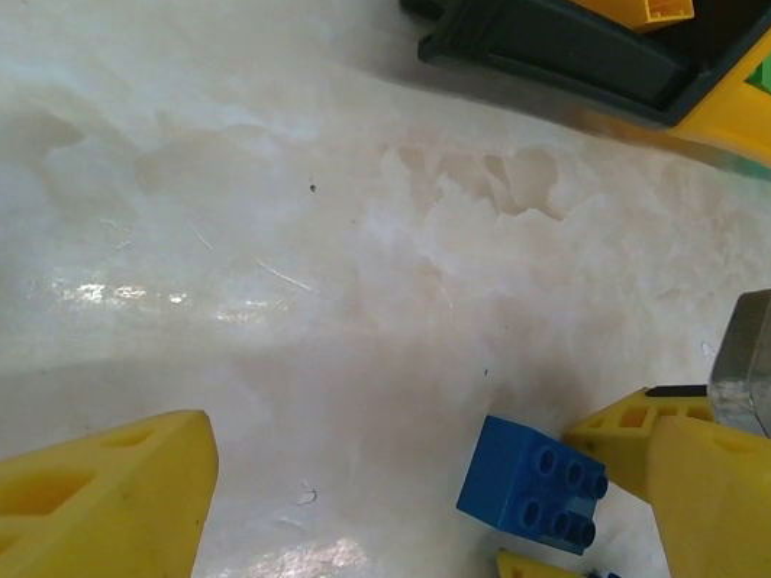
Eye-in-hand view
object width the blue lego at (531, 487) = 3.1 centimeters.
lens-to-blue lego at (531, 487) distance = 18.1 centimeters.
